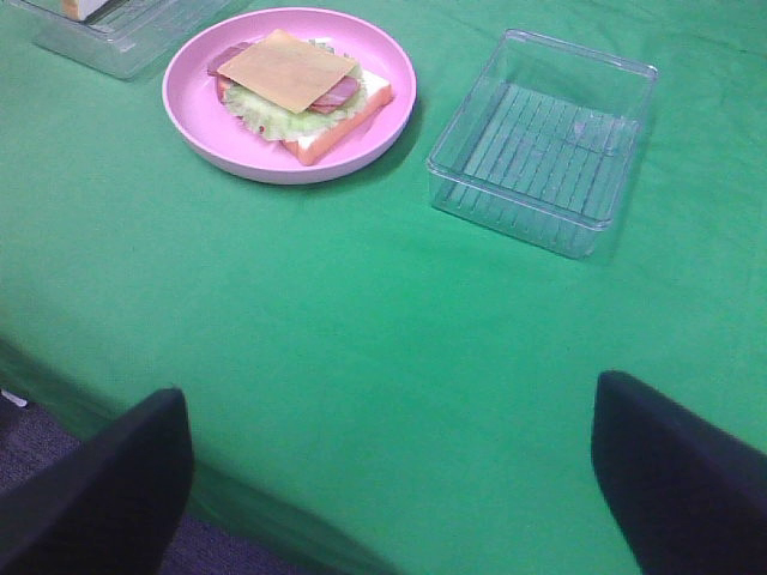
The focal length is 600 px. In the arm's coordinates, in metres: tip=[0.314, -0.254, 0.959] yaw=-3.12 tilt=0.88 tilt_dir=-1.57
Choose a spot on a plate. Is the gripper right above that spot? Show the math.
Plate: at (204, 122)
Where the gripper would land: (361, 537)
Gap right in the image ~ -0.129 m
Gap up in the image ~ 0.311 m
Image right, in the arm's axes = (cos(yaw), sin(yaw)) = (cos(-3.12), sin(-3.12)) = (-1.000, -0.022)
Image up, in the arm's axes = (-sin(yaw), cos(yaw)) = (0.022, -1.000)
Move = gap right * image right + gap up * image up = -0.129 * (-1.000, -0.022) + 0.311 * (0.022, -1.000) = (0.136, -0.308) m
New position = tip + move = (0.314, -0.254) + (0.136, -0.308) = (0.450, -0.562) m
Length of the move = sqrt(0.136**2 + (-0.308)**2) = 0.337 m
Lined up (within 0.02 m)? 0.337 >= 0.02, so no
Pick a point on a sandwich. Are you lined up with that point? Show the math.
Sandwich: at (300, 95)
Where the gripper would land: (361, 537)
Gap right in the image ~ -0.051 m
Gap up in the image ~ 0.322 m
Image right, in the arm's axes = (cos(yaw), sin(yaw)) = (cos(-3.12), sin(-3.12)) = (-1.000, -0.022)
Image up, in the arm's axes = (-sin(yaw), cos(yaw)) = (0.022, -1.000)
Move = gap right * image right + gap up * image up = -0.051 * (-1.000, -0.022) + 0.322 * (0.022, -1.000) = (0.058, -0.321) m
New position = tip + move = (0.314, -0.254) + (0.058, -0.321) = (0.372, -0.575) m
Length of the move = sqrt(0.058**2 + (-0.321)**2) = 0.326 m
Lined up (within 0.02 m)? 0.326 >= 0.02, so no
